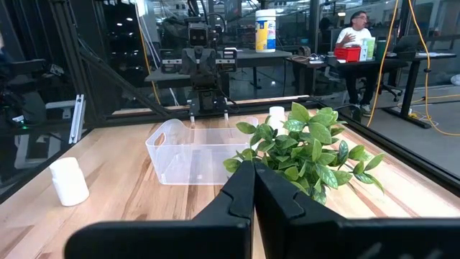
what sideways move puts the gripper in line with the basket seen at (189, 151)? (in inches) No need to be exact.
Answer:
left: 3
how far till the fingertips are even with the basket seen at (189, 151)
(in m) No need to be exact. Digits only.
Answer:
0.27
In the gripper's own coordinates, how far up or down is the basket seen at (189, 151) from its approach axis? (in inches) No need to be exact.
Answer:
down: 5
